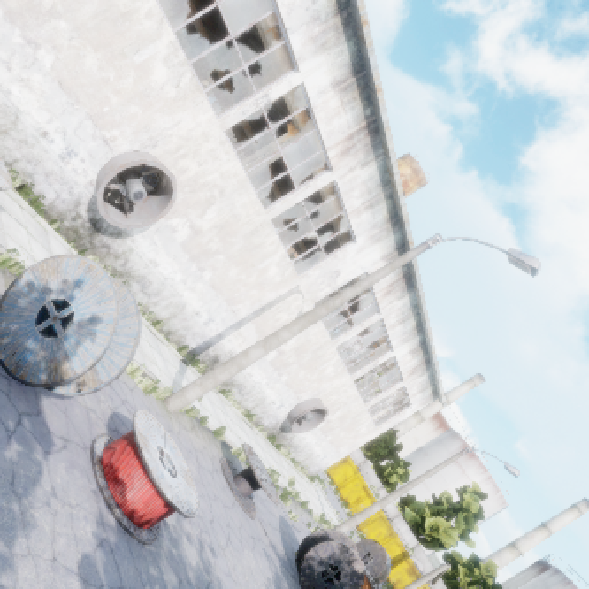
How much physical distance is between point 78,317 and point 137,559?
157 inches

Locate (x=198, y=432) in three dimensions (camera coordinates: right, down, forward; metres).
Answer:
(-2.97, 4.18, 17.34)

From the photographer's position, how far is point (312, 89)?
1599cm

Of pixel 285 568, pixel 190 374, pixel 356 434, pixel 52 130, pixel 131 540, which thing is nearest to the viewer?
pixel 131 540

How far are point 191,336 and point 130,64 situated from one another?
35.9 ft

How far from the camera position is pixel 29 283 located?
28.4 feet

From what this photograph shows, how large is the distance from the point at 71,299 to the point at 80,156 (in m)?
6.93

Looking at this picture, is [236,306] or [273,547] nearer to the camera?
[273,547]

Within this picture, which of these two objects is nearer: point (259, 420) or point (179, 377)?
point (179, 377)

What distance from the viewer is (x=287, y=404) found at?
28675mm

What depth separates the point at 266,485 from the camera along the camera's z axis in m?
17.6

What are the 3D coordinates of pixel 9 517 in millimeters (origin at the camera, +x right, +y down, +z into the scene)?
(-3392, 2631, 6608)

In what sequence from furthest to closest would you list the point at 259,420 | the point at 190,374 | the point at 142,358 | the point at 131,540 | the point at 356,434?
1. the point at 356,434
2. the point at 259,420
3. the point at 190,374
4. the point at 142,358
5. the point at 131,540

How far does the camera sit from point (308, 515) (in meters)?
28.3

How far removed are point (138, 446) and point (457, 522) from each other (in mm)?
52777

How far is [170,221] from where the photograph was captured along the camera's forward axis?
1691 centimetres

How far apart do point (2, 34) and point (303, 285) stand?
45.3 ft

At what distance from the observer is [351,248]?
871 inches

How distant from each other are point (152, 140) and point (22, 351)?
8095mm

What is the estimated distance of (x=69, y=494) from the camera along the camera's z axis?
8192 mm

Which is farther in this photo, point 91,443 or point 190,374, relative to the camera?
point 190,374

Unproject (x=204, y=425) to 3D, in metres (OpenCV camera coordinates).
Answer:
(-2.96, 4.17, 18.25)

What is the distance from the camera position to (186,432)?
1602cm
